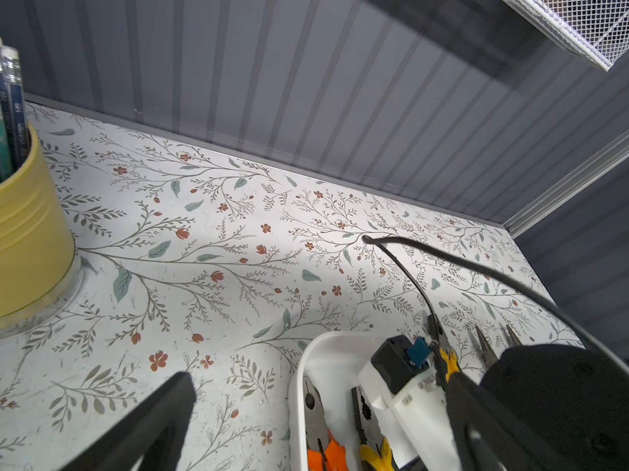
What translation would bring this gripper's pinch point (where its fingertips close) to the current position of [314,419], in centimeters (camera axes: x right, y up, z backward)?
(-0.2, -11.1, -15.3)

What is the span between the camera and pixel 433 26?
1.341ft

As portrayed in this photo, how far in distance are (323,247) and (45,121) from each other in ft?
1.407

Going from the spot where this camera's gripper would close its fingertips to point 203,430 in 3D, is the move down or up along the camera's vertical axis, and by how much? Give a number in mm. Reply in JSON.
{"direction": "down", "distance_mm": 120}

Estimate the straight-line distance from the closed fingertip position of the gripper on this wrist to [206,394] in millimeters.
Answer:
224

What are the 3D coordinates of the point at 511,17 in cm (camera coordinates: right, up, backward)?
(30.8, 32.0, -40.9)

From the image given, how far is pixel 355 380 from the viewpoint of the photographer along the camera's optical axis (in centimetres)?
33.0

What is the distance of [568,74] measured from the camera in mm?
486

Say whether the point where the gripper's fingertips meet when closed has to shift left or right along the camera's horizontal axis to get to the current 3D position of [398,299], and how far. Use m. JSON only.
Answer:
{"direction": "right", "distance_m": 0.140}

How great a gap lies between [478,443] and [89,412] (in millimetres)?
293

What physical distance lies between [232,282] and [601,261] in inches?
32.73

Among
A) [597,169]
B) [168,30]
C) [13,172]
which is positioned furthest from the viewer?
[597,169]

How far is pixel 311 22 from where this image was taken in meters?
0.390

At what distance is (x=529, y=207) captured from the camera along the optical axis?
76.3cm

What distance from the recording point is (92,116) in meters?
0.420

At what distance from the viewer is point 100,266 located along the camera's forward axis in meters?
0.295

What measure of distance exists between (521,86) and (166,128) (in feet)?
2.184

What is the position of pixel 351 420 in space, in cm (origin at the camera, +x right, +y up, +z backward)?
(4.2, -19.8, -30.1)

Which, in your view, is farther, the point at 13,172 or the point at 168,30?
the point at 168,30

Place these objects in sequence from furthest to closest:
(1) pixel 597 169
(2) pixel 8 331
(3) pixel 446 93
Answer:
(1) pixel 597 169 > (3) pixel 446 93 > (2) pixel 8 331

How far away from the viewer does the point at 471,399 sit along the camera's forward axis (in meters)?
0.079

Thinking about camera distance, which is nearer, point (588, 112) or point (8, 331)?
point (8, 331)

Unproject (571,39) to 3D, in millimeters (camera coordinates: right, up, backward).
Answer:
(322, 231, -327)

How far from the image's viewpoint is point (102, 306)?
10.80 inches

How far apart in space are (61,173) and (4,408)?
251 millimetres

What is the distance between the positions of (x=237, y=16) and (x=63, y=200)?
32.0 cm
